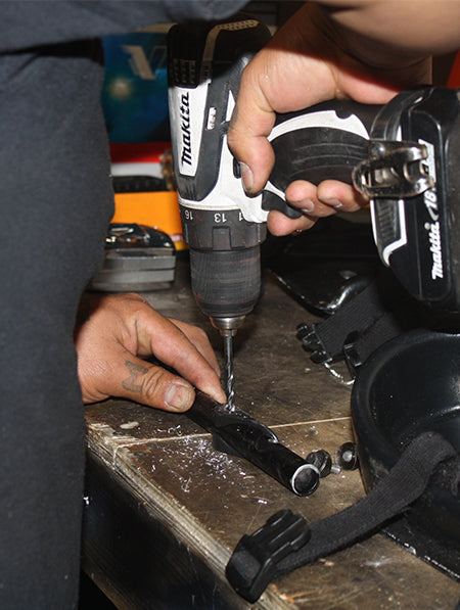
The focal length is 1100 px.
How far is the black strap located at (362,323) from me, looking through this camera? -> About 0.765 m from the camera.
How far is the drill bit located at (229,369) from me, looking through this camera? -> About 0.709 m from the camera.
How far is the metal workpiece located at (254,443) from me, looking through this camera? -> About 0.629 m from the camera.
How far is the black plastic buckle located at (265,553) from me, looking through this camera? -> About 0.529 m from the camera.
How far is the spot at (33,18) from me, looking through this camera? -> About 0.442 m from the camera.
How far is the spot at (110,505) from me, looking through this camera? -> About 0.652 m from the camera.
